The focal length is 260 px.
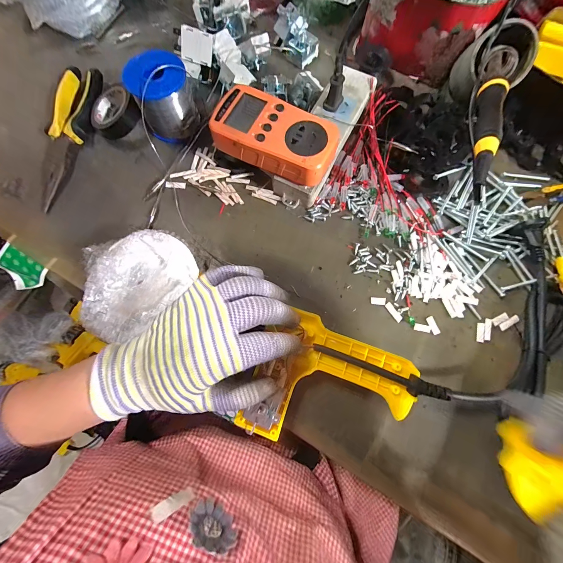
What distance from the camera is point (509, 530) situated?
23.0 cm

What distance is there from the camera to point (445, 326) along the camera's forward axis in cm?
28.5

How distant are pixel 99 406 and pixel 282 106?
31.8 cm

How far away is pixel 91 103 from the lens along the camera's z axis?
1.068 ft

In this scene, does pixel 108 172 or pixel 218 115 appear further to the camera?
pixel 108 172

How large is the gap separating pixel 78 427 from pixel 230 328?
160mm

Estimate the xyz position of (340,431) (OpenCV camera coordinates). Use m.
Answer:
(0.059, 0.151, 0.261)

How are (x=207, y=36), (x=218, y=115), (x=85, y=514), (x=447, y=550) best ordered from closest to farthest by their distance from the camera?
(x=85, y=514), (x=218, y=115), (x=207, y=36), (x=447, y=550)

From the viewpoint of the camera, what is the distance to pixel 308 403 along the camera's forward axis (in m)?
0.27

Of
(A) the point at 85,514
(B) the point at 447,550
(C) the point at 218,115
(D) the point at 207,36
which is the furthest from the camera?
(B) the point at 447,550

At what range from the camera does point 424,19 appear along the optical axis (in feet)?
1.00

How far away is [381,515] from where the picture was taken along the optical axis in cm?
31.1

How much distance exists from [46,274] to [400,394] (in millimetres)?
396

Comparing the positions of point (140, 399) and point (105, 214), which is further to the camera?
point (105, 214)

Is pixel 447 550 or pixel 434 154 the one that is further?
pixel 447 550

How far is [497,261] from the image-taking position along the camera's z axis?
1.003ft

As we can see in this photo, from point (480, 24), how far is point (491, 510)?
1.651 feet

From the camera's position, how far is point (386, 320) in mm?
286

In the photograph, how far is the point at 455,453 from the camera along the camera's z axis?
0.846ft

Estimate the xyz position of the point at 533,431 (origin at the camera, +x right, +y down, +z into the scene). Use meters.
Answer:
(0.155, 0.092, 0.160)

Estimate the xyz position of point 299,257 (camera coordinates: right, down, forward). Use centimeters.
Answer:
(2.1, -2.8, 30.5)

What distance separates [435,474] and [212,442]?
22.2 cm

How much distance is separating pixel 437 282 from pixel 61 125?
479mm
